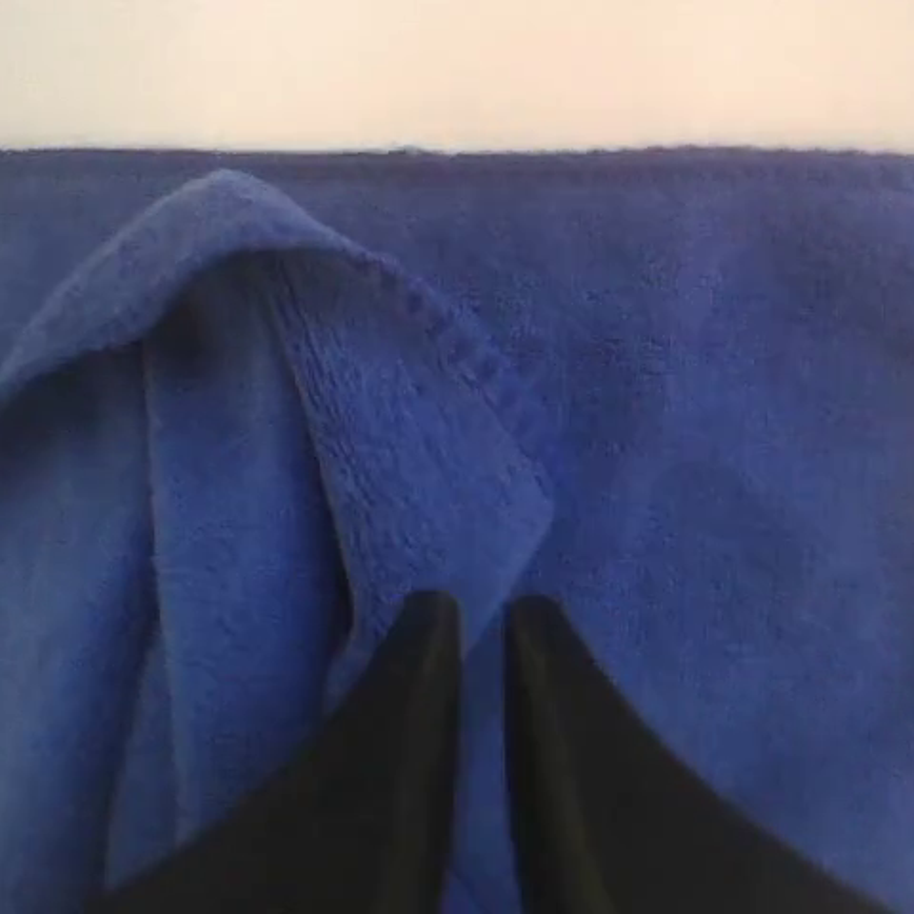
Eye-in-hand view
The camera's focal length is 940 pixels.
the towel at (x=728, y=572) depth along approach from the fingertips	2.0 cm
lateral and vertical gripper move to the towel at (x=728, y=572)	3.8 cm to the right and 0.2 cm up
